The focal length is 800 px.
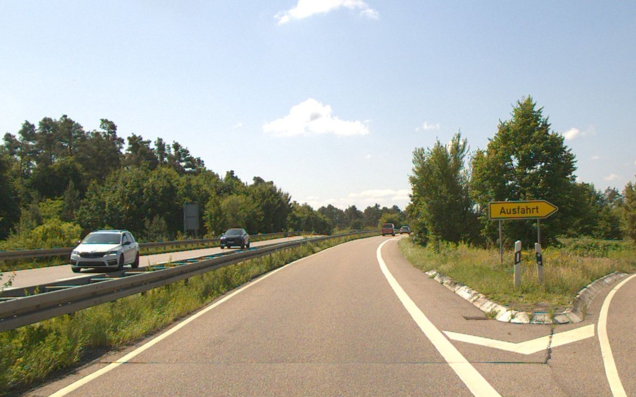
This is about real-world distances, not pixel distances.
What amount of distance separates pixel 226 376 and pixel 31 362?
1955 mm

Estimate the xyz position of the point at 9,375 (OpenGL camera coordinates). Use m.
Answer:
(-2.81, -1.54, -7.44)

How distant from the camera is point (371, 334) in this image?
11.9 m

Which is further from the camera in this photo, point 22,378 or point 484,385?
point 484,385

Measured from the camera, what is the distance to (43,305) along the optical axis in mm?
9328

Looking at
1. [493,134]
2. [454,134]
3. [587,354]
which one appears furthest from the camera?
[454,134]

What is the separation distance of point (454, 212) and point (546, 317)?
99.3 feet

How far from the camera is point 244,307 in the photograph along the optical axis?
16380 mm

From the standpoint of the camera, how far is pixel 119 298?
1242 cm

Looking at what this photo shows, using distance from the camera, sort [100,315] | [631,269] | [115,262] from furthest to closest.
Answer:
[115,262] → [631,269] → [100,315]

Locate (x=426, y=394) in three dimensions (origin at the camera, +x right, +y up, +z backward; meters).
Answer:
(1.03, -1.78, -7.56)

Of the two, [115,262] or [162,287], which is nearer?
[162,287]

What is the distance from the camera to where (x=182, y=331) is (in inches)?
501

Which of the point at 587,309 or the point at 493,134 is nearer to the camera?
the point at 587,309

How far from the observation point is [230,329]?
1285cm

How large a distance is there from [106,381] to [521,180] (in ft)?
87.7

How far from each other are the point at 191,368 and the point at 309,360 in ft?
4.59

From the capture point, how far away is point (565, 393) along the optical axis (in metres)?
7.54

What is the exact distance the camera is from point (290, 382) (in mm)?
8271

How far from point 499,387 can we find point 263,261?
23448 millimetres

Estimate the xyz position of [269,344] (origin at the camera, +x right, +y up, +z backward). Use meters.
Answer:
(-0.67, -1.92, -11.09)

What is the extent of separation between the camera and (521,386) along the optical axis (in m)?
7.93

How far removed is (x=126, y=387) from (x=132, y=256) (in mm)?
24378
